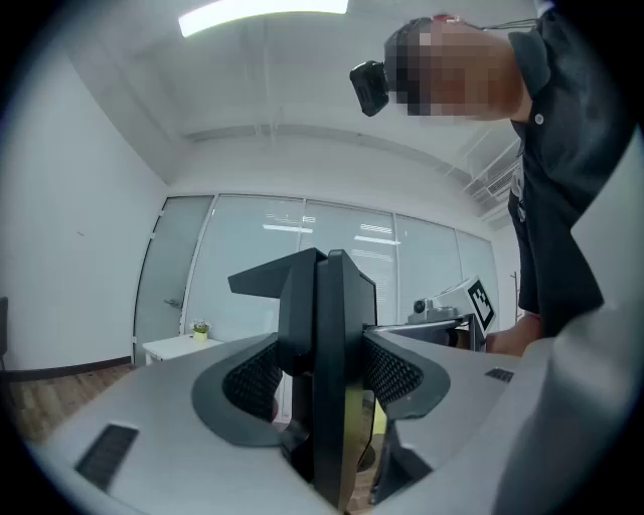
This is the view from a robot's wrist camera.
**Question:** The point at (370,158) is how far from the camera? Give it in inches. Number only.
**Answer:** 77

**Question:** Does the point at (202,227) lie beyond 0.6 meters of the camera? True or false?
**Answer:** true

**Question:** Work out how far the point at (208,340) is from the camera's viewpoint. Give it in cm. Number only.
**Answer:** 113

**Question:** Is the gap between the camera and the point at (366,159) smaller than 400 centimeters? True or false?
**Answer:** true

